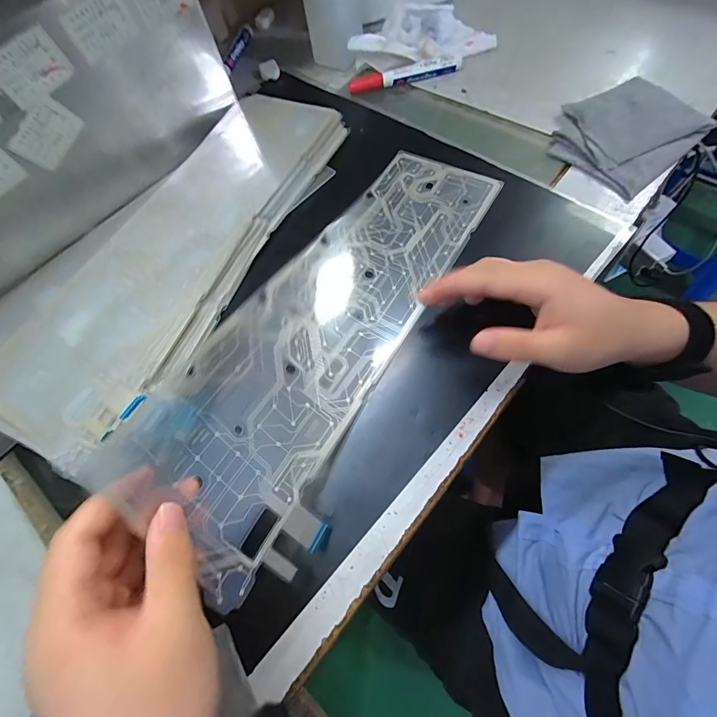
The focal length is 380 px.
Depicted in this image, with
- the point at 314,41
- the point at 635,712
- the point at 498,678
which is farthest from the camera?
the point at 314,41

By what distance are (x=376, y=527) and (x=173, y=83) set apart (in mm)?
486

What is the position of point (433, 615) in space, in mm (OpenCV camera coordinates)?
(84, 290, 425)

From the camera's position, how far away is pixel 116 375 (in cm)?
32.5

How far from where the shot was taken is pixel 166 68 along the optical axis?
1.291 feet

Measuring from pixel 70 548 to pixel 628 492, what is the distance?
42.7cm

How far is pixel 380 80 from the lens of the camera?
1.539 ft

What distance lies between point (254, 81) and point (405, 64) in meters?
0.210

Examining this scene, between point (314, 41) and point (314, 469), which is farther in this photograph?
point (314, 41)

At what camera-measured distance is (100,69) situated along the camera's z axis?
35.4 centimetres

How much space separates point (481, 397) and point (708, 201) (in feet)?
5.300

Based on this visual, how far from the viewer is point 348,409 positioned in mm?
298

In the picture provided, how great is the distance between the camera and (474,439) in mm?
286

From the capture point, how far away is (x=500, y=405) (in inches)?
11.55

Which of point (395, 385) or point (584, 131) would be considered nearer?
point (395, 385)

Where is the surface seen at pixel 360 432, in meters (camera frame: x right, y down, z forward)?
(0.001, 0.057, 0.291)

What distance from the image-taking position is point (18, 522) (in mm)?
308

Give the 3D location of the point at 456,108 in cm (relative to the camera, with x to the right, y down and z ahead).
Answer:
(11.9, -30.1, 45.4)

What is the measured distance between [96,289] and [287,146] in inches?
9.79

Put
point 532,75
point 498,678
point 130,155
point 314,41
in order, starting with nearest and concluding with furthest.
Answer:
point 498,678
point 130,155
point 314,41
point 532,75

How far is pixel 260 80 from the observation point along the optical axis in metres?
0.522

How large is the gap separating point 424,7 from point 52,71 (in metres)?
0.459

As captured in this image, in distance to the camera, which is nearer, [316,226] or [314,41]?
[314,41]
